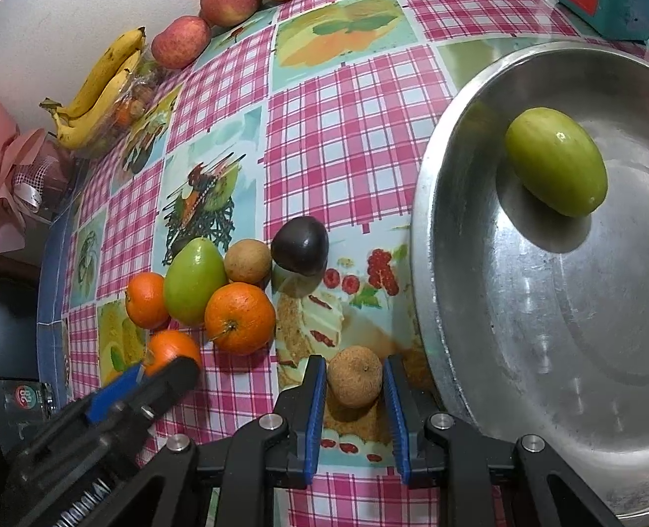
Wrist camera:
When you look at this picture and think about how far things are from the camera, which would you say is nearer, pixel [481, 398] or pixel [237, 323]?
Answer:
Looks like pixel [481, 398].
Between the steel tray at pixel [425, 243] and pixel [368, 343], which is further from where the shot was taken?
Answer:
Farther: pixel [368, 343]
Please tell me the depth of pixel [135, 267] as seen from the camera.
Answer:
Pixel [135, 267] sits about 24.2 cm away.
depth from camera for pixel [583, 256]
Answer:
I'd estimate 10.1 cm.
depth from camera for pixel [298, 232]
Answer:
14.1 cm.
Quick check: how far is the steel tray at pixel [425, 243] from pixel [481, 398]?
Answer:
It's about 6.1 cm.
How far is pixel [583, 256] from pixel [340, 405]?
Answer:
Just about 13.7 cm.
